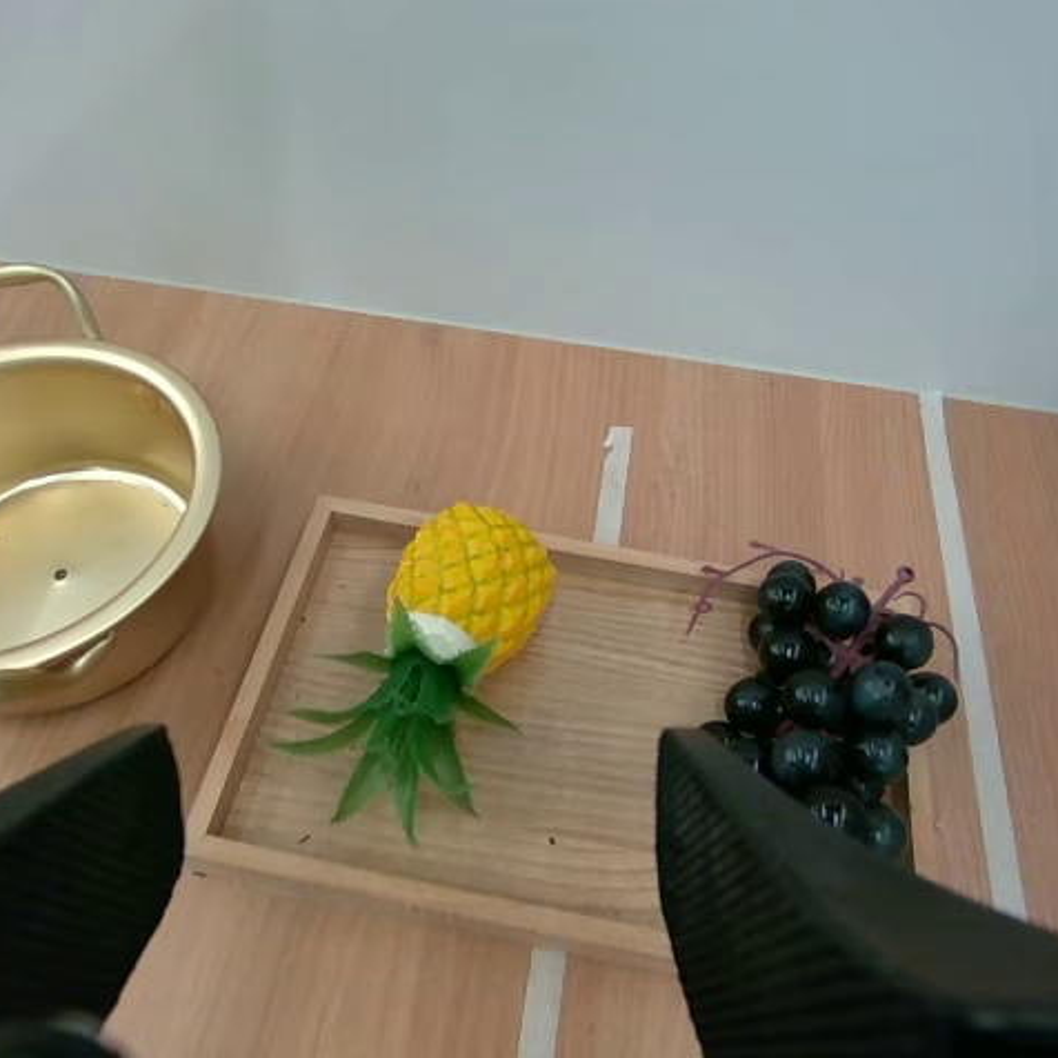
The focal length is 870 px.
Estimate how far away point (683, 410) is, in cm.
45.6
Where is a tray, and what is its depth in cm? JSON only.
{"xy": [556, 870], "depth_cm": 31.0}
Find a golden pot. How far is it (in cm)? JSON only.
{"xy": [7, 503], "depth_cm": 39.7}
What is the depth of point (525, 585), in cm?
32.4
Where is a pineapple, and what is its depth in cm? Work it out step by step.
Position in the image: (472, 585)
Edge pixels: (344, 819), (534, 540)
Size in the image = sqrt((534 - 344)^2 + (819 - 540)^2) = 338 px
Actual size: about 12.2 cm
Depth = focal length * actual size / size in the image = 870 * 12.2 / 338 = 31.4 cm
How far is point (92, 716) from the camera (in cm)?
34.7
